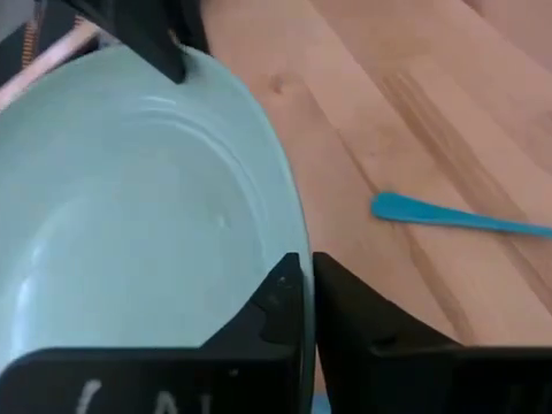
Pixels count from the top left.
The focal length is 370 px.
Out of the point at 156,328 and the point at 41,201, the one further from the camera is the point at 41,201.
Out of the point at 167,225 and the point at 281,43, the one further from the camera is the point at 281,43.
Out of the point at 422,234 and the point at 286,242, the one further from the camera is the point at 422,234.
